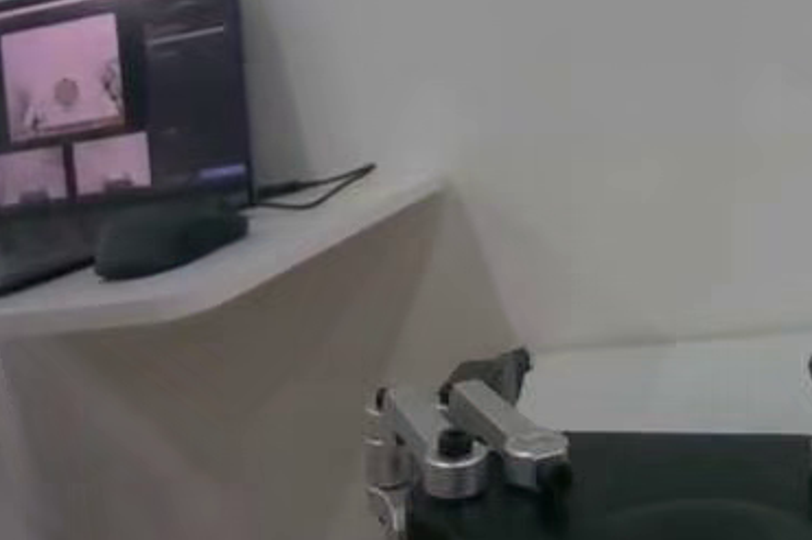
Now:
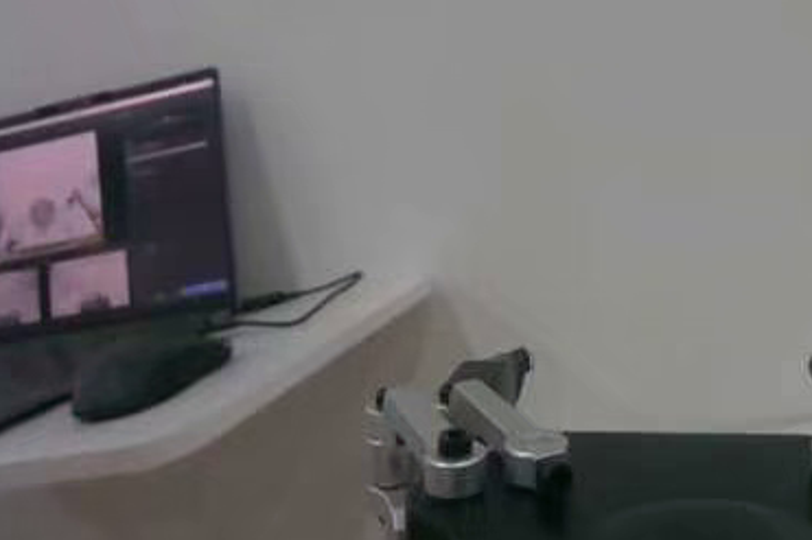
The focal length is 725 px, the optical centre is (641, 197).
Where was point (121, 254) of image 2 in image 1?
[142, 136]
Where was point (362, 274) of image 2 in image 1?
[375, 166]
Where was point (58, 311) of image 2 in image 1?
[83, 188]
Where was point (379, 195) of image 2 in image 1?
[394, 89]
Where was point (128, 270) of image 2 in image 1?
[148, 151]
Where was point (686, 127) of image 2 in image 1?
[703, 31]
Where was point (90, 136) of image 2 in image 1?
[109, 18]
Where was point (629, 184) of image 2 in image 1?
[643, 87]
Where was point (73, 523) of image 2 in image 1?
[102, 393]
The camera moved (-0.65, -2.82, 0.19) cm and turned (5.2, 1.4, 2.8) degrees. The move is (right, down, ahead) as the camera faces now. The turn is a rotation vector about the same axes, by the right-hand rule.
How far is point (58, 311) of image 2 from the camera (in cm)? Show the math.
Match in image 1: (83, 188)
Lens distortion: too large to triangulate
Estimated depth ≈ 72.4 cm
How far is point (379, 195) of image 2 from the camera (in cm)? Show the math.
Match in image 1: (394, 89)
Lens distortion: small
Corrected for the turn = (394, 89) rotated by (-5.2, -1.4, -2.8) degrees = (373, 167)
Shift in y = 167 - 195 = -28 px
Pixels from centre = 167 - 197 = -30 px
Depth = (focal length × move down - pixels from centre × move ahead) / shift = (725 × (-2.82) - (-30) × 0.19) / (-28) = (-2044.5 - (-5.7)) / (-28) = -2038.8 / (-28) = 72.8 cm
